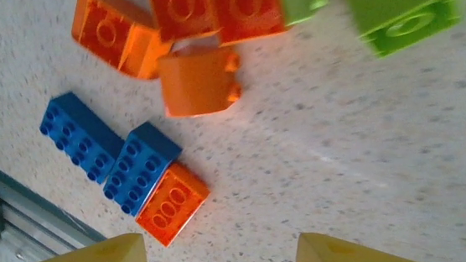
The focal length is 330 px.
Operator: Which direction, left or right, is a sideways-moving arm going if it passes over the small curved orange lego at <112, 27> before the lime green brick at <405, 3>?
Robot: Right.
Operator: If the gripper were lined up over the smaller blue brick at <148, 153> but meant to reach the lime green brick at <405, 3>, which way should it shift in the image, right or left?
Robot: Right.
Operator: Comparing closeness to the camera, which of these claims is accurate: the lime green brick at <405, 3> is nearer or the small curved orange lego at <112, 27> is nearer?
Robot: The lime green brick is nearer.
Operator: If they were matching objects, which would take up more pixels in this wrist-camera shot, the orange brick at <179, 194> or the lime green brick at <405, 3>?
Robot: The lime green brick.
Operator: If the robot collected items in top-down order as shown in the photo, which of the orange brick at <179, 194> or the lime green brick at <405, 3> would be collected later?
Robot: The orange brick.
